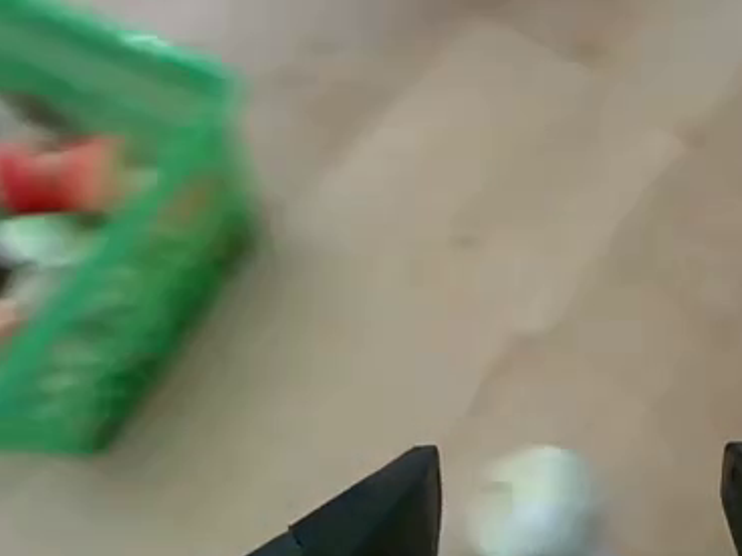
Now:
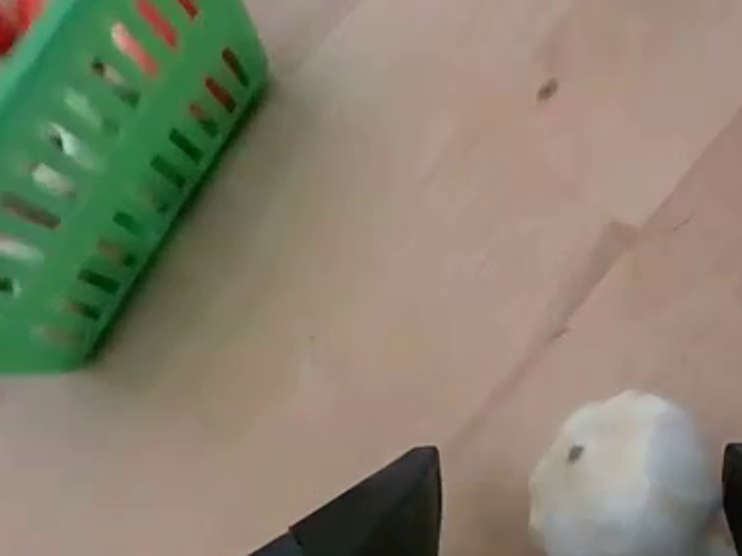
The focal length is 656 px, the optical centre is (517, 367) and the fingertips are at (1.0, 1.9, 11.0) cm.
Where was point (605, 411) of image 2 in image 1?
[521, 459]
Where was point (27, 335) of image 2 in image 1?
[64, 420]
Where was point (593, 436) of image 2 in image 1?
[515, 474]
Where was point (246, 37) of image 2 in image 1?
[244, 201]
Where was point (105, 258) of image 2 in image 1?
[132, 362]
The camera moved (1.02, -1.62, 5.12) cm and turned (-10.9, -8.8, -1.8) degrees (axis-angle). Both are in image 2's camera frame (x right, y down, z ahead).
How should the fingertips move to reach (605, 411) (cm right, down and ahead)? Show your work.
Same point in image 1: (521, 459)
Lens distortion: small
Corrected for the turn = (521, 459) rotated by (10.9, 8.8, 1.8) degrees = (622, 335)
Shift in y = 335 - 411 = -76 px
Pixels from centre = 335 - 367 = -32 px
Depth = (focal length * move down - pixels from centre * move ahead) / shift = (656 * (-1.62) - (-32) * 5.12) / (-76) = (-1062.72 - (-163.84)) / (-76) = -898.88 / (-76) = 11.8 cm
Right of the camera = (x - centre x) * depth / focal length = (605 - 517) * 11.8 / 656 = 1.6 cm
Down from the camera = (y - centre y) * depth / focal length = (411 - 367) * 11.8 / 656 = 0.8 cm
From the fingertips = (right, down, depth) - fingertips = (1.6, 0.8, 11.8) - (1.0, 1.9, 11.0) = (0.6, -1.1, 0.8) cm
Would closing now pinch that exact spot? maybe
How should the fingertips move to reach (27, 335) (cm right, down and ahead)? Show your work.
Same point in image 1: (64, 420)
Lens distortion: small
Corrected for the turn = (64, 420) rotated by (10.9, 8.8, 1.8) degrees = (199, 284)
Shift in x = 199 - 27 = 172 px
Pixels from centre = 199 - 517 = -318 px
Depth = (focal length * move right - pixels from centre * move ahead) / shift = (656 * 1.02 - (-318) * 5.12) / 172 = (669.12 - (-1628.16)) / 172 = 2297.28 / 172 = 13.4 cm
Right of the camera ~ -10.2 cm
Down from the camera ~ -0.7 cm
From the fingertips = (right, down, depth) - fingertips = (-10.2, -0.7, 13.4) - (1.0, 1.9, 11.0) = (-11.2, -2.6, 2.4) cm
Would closing now pinch that exact spot? no
